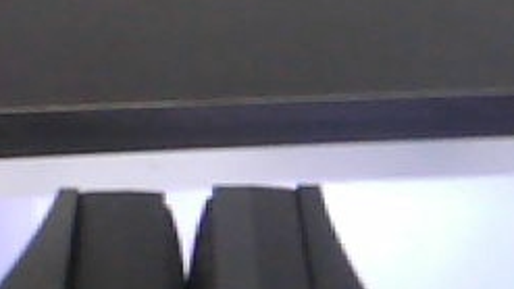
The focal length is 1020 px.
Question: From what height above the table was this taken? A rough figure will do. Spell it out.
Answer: twenty-four centimetres

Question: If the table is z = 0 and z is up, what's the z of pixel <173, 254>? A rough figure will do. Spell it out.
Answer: sixteen centimetres

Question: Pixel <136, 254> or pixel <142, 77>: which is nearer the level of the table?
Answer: pixel <142, 77>

